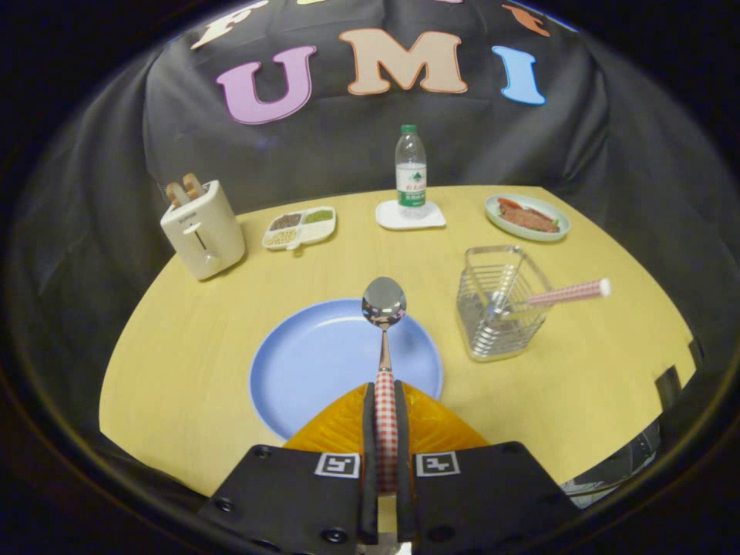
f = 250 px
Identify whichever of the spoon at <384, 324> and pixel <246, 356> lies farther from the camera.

pixel <246, 356>

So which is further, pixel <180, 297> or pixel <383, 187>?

pixel <383, 187>

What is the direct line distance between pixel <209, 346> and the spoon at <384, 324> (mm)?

299 millimeters

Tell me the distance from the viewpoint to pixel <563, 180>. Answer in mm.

638 millimeters

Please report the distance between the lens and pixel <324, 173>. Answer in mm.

675 millimeters

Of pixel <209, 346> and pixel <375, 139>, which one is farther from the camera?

pixel <375, 139>

